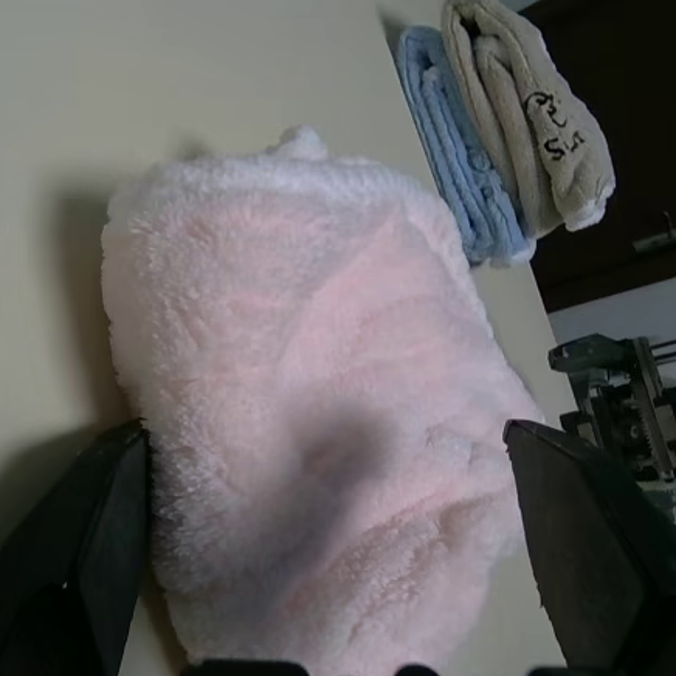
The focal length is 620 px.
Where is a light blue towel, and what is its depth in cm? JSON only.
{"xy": [467, 179], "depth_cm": 38.7}
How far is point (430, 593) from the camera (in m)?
0.141
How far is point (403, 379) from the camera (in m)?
0.156
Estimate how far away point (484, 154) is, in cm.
38.1
